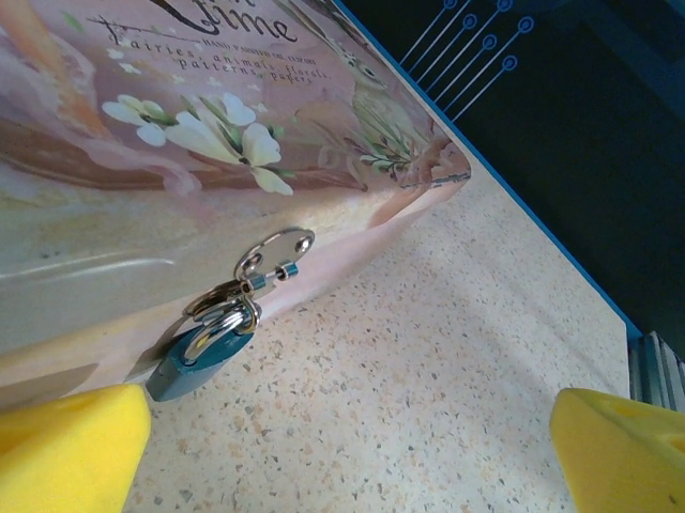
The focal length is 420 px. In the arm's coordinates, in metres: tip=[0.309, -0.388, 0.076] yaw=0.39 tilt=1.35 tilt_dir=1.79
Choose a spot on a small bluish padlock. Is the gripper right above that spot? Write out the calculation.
Small bluish padlock: at (195, 361)
Where the gripper would land: (229, 485)
Error right in the image ≈ -0.030 m
Error up in the image ≈ 0.013 m
Image right, in the arm's axes = (cos(yaw), sin(yaw)) = (cos(0.39), sin(0.39)) = (0.925, 0.380)
Image up, in the arm's axes = (-sin(yaw), cos(yaw)) = (-0.380, 0.925)
Move = error right × image right + error up × image up = -0.030 × (0.925, 0.380) + 0.013 × (-0.380, 0.925) = (-0.033, 0.001) m
Goal = tip + move = (0.309, -0.388) + (-0.033, 0.001) = (0.276, -0.387) m
Length of the move = √((-0.033)² + 0.001²) = 0.033 m
Lined up (within 0.02 m)? 0.033 ≥ 0.02, so no
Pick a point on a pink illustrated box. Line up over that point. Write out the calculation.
Pink illustrated box: at (161, 159)
Where the gripper would land: (229, 485)
Error right in the image ≈ -0.057 m
Error up in the image ≈ 0.022 m
Image right, in the arm's axes = (cos(yaw), sin(yaw)) = (cos(0.39), sin(0.39)) = (0.925, 0.380)
Image up, in the arm's axes = (-sin(yaw), cos(yaw)) = (-0.380, 0.925)
Move = error right × image right + error up × image up = -0.057 × (0.925, 0.380) + 0.022 × (-0.380, 0.925) = (-0.061, -0.001) m
Goal = tip + move = (0.309, -0.388) + (-0.061, -0.001) = (0.248, -0.389) m
Length of the move = √((-0.061)² + (-0.001)²) = 0.061 m
Lined up before the move (within 0.02 m)? 0.061 ≥ 0.02, so no
